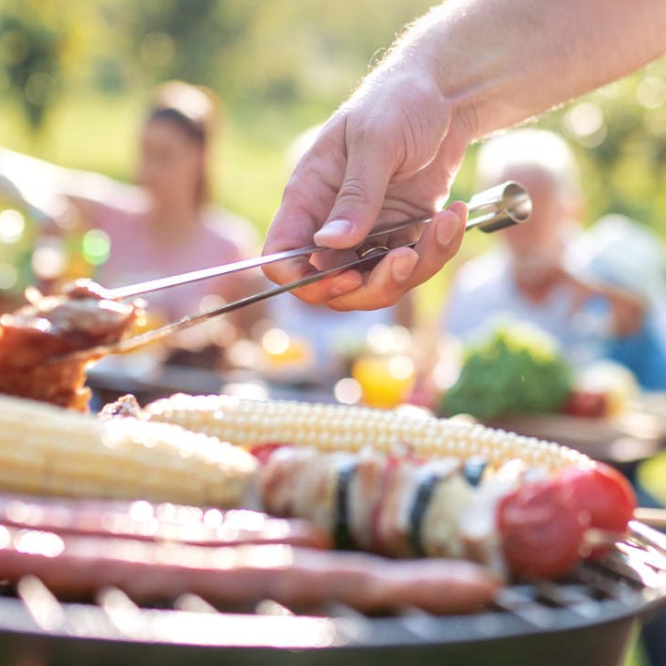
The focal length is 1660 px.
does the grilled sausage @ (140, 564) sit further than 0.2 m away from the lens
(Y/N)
Y
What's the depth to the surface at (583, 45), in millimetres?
It's roughly 875 mm from the lens.
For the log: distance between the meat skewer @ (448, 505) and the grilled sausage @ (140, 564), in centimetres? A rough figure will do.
12 cm or so.
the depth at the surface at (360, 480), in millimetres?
The depth is 618 mm.
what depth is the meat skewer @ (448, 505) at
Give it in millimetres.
Somewhere near 604 mm.
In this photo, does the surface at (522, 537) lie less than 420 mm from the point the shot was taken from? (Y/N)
N
